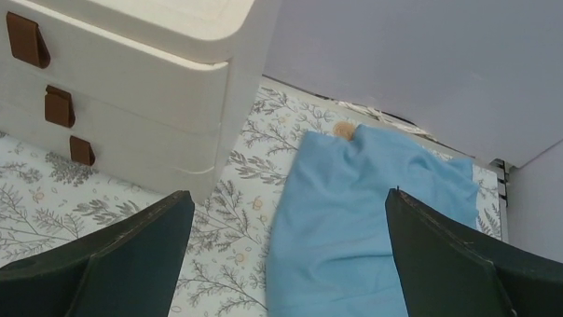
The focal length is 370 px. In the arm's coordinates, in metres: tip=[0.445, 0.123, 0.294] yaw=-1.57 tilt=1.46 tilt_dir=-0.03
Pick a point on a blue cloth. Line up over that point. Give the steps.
Blue cloth: pixel (357, 231)
Where the gripper would land: (225, 313)
Error right in the image ≈ 0.139 m
Error up in the image ≈ 0.089 m
Image right, in the arm's axes = (cos(yaw), sin(yaw)) = (cos(-1.57), sin(-1.57)) = (0.001, -1.000)
Image up, in the arm's axes = (-sin(yaw), cos(yaw)) = (1.000, 0.001)
Move = error right × image right + error up × image up = 0.139 × (0.001, -1.000) + 0.089 × (1.000, 0.001) = (0.089, -0.139) m
Target = tip + move = (0.445, 0.123) + (0.089, -0.139) = (0.534, -0.016) m
Distance to move = √(0.089² + (-0.139)²) = 0.165 m
Lined up before moving (within 0.02 m)? 0.165 ≥ 0.02, so no
